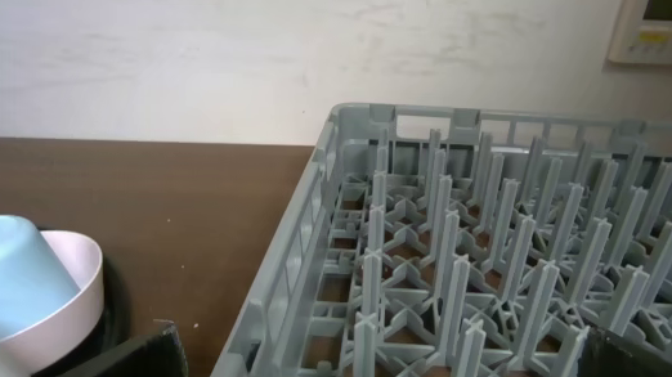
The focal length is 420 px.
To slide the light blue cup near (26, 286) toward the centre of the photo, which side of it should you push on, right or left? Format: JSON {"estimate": "left"}
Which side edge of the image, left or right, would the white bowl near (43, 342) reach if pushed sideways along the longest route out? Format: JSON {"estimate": "right"}
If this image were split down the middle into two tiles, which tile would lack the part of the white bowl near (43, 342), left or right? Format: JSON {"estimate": "right"}
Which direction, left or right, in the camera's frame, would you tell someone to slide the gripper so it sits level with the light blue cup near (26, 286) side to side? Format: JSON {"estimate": "left"}
